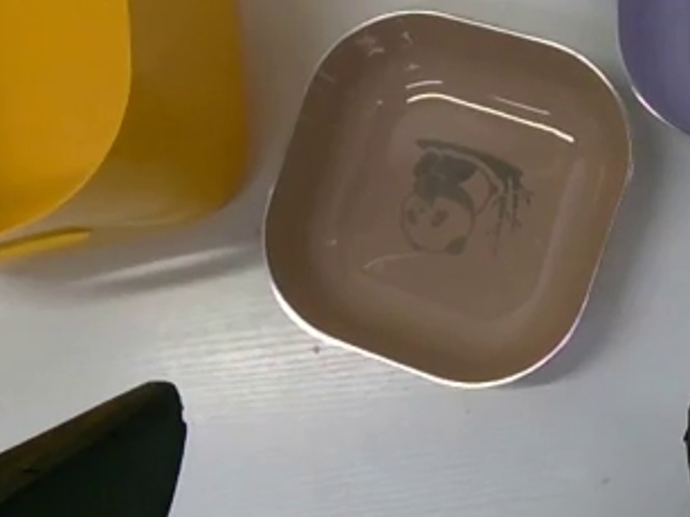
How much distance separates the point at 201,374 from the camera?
0.428m

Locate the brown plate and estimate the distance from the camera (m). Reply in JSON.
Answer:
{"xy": [452, 196], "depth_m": 0.392}

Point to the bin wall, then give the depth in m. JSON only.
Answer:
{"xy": [176, 10], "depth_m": 0.359}

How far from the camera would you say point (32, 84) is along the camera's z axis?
47.6 centimetres

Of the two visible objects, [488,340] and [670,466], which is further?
[488,340]

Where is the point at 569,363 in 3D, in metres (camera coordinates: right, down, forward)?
(0.095, 0.044, 0.365)

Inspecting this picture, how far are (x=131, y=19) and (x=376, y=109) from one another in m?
0.120

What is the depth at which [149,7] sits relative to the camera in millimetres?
337

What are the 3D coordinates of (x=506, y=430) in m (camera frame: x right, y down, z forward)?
(0.070, 0.074, 0.372)

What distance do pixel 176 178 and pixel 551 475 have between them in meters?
0.197

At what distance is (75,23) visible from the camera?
0.471 m

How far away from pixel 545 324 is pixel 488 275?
0.111ft

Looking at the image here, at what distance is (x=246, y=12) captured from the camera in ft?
1.443

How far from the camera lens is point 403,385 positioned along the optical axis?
0.391 meters

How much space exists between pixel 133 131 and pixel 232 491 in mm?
179

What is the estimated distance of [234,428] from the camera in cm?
41.9

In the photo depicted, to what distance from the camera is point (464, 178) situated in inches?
15.38

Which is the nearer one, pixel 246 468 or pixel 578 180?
pixel 578 180

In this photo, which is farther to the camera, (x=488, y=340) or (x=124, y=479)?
(x=488, y=340)
